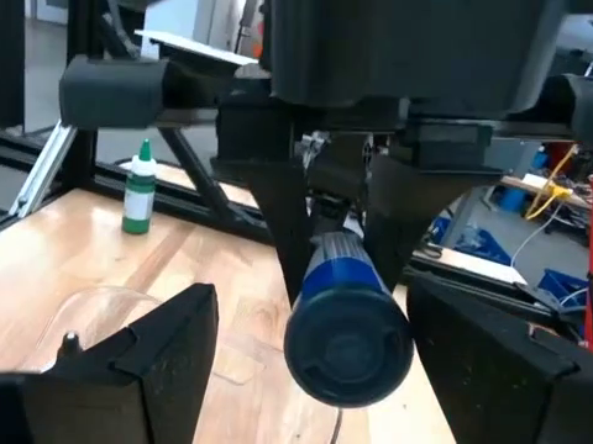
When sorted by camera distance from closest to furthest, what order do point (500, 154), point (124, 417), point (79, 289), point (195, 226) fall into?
point (124, 417), point (79, 289), point (195, 226), point (500, 154)

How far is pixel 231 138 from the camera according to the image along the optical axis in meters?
0.123

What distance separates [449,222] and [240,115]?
253.8 centimetres

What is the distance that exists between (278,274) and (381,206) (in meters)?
0.360

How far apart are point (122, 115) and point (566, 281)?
2874mm

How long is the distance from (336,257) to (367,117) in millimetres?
45

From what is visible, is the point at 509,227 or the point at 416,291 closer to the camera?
the point at 416,291

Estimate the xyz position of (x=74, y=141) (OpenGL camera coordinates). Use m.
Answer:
(-0.305, 0.111, -0.528)

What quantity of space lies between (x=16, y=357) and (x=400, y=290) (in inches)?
17.19

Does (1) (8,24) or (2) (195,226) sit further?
(1) (8,24)

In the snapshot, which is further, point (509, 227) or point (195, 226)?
point (509, 227)

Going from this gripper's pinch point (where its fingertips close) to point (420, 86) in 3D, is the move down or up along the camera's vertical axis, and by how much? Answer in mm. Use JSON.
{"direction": "up", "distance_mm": 48}

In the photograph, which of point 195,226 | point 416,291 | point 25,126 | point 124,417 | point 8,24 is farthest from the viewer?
point 25,126

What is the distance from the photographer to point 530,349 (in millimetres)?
66

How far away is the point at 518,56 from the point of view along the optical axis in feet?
0.276

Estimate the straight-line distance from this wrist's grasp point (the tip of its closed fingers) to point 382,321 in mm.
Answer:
23

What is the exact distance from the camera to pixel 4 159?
552 mm

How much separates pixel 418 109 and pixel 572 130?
52mm

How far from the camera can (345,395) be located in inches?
3.74

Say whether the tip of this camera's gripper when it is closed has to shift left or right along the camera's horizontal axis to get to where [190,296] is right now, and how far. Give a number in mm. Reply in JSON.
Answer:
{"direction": "left", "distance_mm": 28}

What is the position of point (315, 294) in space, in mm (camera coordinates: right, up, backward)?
(4, -17, -95)

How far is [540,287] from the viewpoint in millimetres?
2501

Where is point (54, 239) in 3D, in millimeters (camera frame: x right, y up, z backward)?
(-275, -20, -435)

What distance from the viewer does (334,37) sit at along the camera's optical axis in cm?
8.0

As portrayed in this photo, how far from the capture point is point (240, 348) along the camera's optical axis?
367mm

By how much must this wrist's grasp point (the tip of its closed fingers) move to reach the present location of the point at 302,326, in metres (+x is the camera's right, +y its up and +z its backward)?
(-0.004, -0.005, 0.016)

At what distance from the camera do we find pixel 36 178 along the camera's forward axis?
1.584ft
